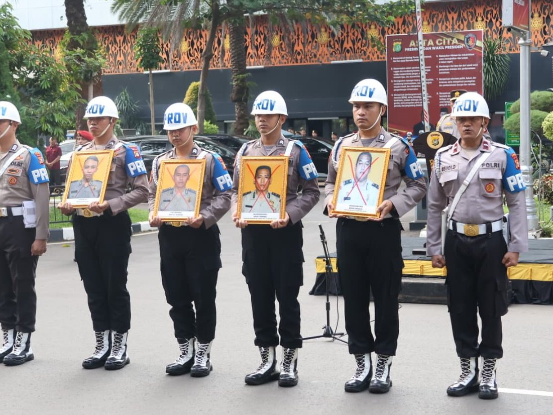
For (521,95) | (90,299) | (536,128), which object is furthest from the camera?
(536,128)

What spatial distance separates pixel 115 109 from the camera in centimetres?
683

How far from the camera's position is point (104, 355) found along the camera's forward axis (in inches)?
268

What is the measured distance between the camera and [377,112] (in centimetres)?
588

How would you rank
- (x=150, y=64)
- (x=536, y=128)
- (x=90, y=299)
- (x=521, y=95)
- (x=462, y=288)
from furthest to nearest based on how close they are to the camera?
1. (x=150, y=64)
2. (x=536, y=128)
3. (x=521, y=95)
4. (x=90, y=299)
5. (x=462, y=288)

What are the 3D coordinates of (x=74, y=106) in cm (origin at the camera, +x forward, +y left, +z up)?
(1908, 429, 214)

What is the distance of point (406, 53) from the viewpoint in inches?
648

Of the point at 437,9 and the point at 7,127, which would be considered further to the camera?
the point at 437,9

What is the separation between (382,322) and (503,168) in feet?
4.17

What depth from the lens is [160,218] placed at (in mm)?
6289

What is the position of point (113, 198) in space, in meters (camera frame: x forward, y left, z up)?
(6.64, 1.21, 0.07)

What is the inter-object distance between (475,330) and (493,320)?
0.56 ft

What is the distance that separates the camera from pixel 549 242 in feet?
33.9

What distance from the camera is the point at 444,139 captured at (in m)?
10.1

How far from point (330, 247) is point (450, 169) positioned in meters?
7.92

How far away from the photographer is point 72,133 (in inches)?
1372

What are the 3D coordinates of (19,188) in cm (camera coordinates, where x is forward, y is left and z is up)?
(682, 194, 15)

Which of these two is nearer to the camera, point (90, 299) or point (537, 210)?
point (90, 299)

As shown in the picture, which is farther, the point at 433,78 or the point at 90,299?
the point at 433,78

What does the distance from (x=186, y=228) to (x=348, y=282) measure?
1.25 metres

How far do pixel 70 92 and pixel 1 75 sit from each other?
1.52 metres

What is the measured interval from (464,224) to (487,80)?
92.1 feet

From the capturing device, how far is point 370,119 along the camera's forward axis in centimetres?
584
